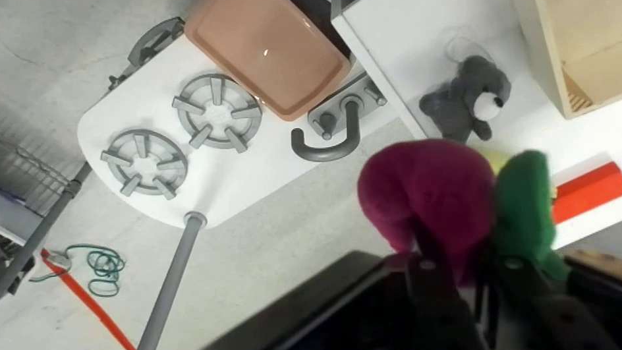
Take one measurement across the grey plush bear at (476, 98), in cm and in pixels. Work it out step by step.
True size ≈ 5.9 cm
Edges: (440, 131), (505, 73)
Size in pixels = √((505 − 440)² + (131 − 73)²) = 87 px
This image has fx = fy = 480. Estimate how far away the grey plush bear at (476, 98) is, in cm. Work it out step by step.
Distance from the camera = focal length × true size / size in pixels = 480 × 5.9 / 87 = 32.6 cm
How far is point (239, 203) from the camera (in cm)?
90.2
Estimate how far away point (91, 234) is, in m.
1.56
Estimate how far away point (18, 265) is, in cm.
108.0
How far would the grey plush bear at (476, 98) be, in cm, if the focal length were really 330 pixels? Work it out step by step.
Distance from the camera = focal length × true size / size in pixels = 330 × 5.9 / 87 = 22.4 cm
